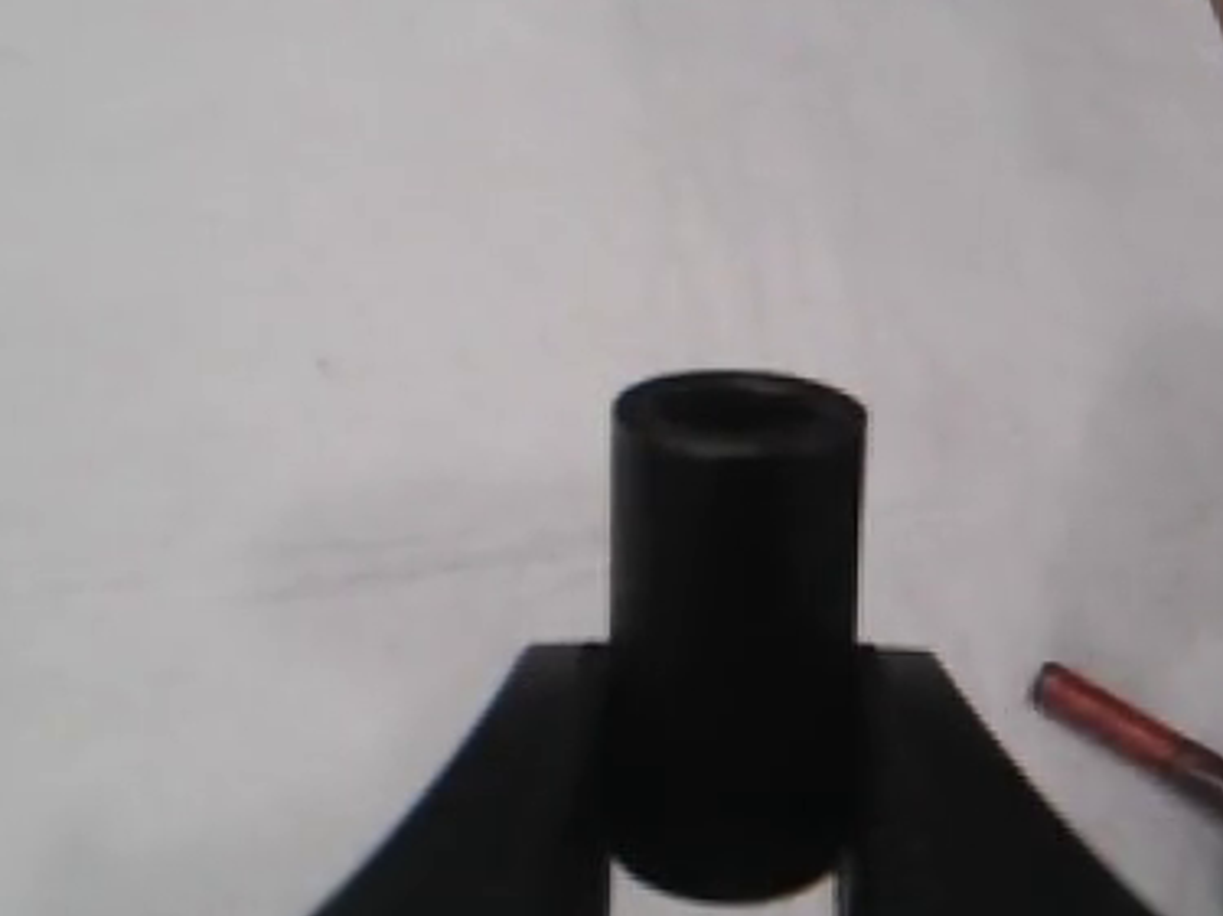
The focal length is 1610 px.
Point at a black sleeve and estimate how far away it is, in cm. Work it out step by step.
Pixel: (738, 601)
Edges: (730, 373), (730, 904)
Size in pixels = 904 - 373 = 531 px
Physical size ≈ 3.8 cm
Depth = focal length × physical size / size in pixels = 1610 × 3.8 / 531 = 11.5 cm
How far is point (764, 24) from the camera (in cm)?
38.5
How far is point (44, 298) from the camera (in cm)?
31.0
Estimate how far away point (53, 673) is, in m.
0.271
